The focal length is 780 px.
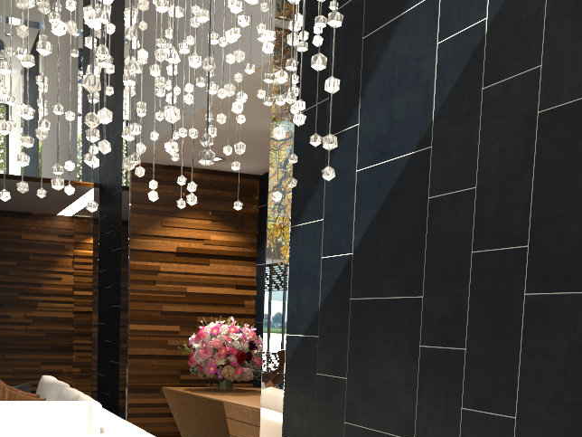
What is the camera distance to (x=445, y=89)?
3077 millimetres

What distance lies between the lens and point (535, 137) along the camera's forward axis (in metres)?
2.61

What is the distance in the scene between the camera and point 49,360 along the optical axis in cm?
1098

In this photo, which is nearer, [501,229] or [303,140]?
[501,229]

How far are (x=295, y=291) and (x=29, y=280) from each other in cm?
788

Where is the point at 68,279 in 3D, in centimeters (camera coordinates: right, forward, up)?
(-322, 1125, -84)

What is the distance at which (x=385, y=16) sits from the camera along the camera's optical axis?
11.6 ft

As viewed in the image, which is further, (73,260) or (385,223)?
(73,260)

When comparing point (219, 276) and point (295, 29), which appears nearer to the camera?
point (295, 29)

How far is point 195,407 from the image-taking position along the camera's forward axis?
7071mm

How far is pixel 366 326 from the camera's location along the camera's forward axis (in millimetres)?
3387

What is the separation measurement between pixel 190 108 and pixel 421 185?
10.0 feet

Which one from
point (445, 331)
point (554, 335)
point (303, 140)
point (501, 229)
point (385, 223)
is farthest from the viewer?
point (303, 140)

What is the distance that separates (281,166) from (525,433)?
2.27 m

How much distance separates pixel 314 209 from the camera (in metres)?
3.95

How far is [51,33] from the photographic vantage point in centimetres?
864

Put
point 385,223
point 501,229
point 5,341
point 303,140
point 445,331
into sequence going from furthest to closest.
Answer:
point 5,341 → point 303,140 → point 385,223 → point 445,331 → point 501,229

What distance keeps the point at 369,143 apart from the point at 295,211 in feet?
2.38

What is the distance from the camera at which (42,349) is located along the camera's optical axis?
10961 millimetres

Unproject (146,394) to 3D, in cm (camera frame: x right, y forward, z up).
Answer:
(-137, 724, -163)

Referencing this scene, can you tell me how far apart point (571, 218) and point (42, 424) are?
10.2 ft

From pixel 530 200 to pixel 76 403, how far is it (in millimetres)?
2895

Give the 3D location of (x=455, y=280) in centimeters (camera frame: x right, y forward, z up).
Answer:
(59, 287, -22)
